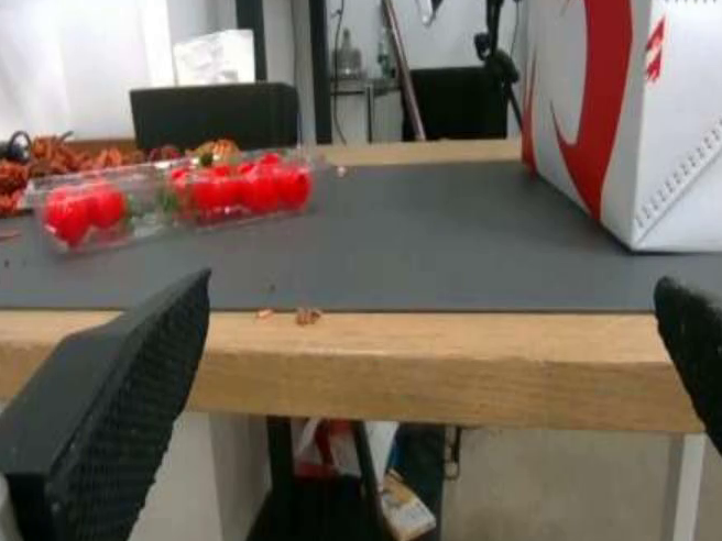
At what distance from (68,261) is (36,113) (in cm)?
75.8

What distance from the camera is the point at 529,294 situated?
0.243 meters

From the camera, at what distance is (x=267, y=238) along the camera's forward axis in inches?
14.24

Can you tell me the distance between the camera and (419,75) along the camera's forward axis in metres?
2.763

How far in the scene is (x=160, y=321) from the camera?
9.8cm

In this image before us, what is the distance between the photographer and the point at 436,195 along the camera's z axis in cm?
45.5

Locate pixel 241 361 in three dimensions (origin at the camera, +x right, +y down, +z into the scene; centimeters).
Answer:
(-4.8, 2.8, 22.0)

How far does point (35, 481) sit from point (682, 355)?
0.115m

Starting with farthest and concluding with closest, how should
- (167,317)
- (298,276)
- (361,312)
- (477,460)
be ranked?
(477,460), (298,276), (361,312), (167,317)

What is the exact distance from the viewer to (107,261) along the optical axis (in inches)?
13.27

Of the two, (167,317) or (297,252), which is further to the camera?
(297,252)

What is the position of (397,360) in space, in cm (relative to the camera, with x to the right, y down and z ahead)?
(1.4, 2.6, 20.5)

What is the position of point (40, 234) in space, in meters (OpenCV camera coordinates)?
(-0.236, -0.020, 0.403)

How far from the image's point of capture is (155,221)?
0.378 meters

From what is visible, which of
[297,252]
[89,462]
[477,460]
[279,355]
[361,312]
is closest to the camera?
[89,462]

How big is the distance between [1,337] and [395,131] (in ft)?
7.912

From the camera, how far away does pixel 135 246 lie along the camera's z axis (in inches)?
14.02

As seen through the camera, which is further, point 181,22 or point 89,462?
point 181,22

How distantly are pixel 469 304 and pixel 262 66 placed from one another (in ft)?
2.829

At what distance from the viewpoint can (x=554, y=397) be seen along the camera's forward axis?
0.637 ft

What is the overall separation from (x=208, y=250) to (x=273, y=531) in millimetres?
1023

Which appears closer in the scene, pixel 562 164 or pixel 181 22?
pixel 562 164

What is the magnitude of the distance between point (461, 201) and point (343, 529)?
0.960 meters
